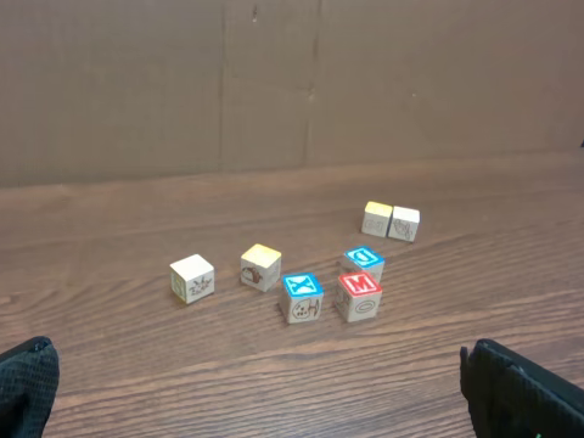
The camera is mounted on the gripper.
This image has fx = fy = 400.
(1) Looking down from my wrist, is the pale wooden block @ (190, 269) off to my left? Answer yes or no.
Solution: yes
(2) How far away along the pointing direction is the pale wooden block @ (190, 269) from the gripper fingertips?
Solution: 0.234 meters
